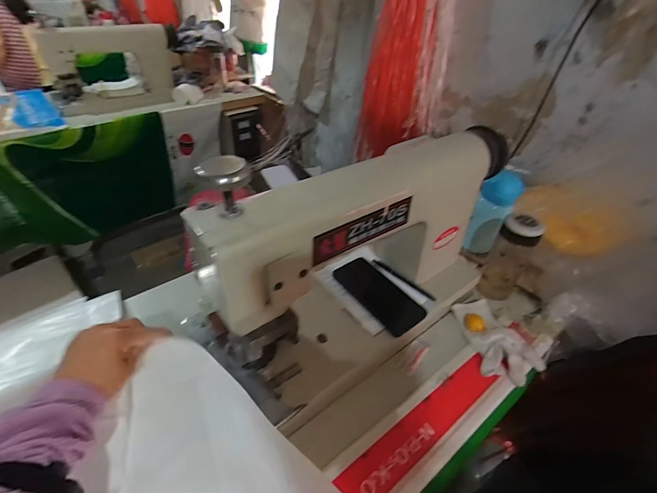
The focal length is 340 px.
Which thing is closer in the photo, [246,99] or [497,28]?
[497,28]

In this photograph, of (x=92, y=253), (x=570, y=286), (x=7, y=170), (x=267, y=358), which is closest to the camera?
(x=267, y=358)

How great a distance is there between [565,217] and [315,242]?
2.974 ft

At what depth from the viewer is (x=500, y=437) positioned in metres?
1.13

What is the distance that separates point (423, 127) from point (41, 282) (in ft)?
5.18

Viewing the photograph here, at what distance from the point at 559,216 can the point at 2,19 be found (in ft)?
9.02

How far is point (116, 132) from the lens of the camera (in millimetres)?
1422

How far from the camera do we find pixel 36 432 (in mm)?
286

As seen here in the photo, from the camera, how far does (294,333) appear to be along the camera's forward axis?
47.8cm

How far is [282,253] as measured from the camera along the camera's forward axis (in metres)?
0.36

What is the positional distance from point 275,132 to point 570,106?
4.533ft

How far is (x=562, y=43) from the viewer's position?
816 mm

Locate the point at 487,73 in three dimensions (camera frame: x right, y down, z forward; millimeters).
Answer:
(451, -492, 970)

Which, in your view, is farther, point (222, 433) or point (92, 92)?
point (92, 92)

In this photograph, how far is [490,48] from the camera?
36.98 inches

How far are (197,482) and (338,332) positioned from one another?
0.857 feet

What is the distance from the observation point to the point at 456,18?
0.96 m

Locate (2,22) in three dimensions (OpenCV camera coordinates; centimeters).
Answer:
(-171.3, -117.3, 178.8)

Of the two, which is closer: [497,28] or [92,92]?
[497,28]

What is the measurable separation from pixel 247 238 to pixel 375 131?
2.974ft

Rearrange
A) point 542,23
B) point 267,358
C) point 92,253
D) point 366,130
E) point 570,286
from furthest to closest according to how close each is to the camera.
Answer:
1. point 92,253
2. point 366,130
3. point 542,23
4. point 570,286
5. point 267,358

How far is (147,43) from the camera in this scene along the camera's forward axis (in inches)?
59.70

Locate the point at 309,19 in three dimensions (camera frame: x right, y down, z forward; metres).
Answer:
(-0.076, -0.909, 1.366)
